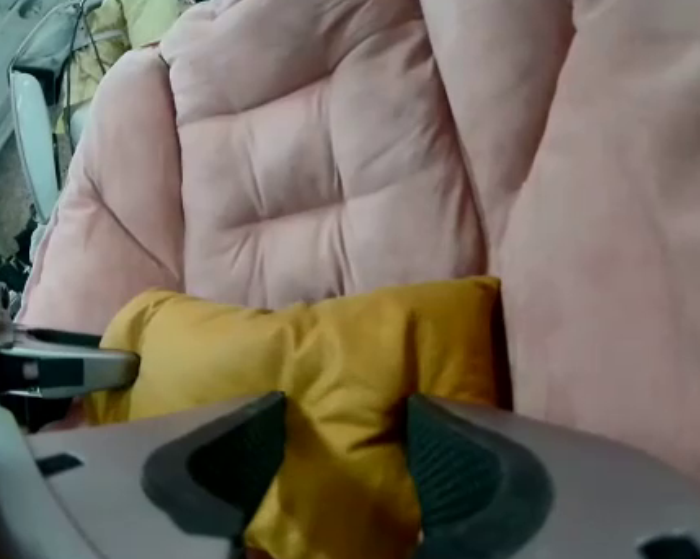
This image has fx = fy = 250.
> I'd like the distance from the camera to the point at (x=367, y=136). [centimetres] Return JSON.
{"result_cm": 19.6}
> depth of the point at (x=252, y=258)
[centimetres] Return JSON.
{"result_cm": 27.0}
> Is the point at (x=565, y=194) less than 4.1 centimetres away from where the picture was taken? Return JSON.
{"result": false}
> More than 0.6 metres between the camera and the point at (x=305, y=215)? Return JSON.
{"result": false}
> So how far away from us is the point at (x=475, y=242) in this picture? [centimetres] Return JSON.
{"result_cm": 17.1}
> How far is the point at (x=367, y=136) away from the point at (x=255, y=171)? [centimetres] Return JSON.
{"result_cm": 13.4}
